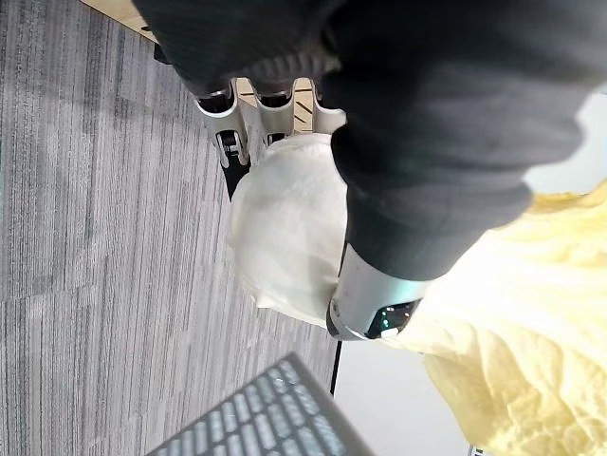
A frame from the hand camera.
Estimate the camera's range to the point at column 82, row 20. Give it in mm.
I'd say 643mm.
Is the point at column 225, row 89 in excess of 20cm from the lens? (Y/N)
N
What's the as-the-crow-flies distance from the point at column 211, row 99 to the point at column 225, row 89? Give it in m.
Estimated: 0.008m.
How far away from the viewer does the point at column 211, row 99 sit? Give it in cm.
Around 13.2cm.
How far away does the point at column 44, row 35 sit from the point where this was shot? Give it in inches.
23.0in.
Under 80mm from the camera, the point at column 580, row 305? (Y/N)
N
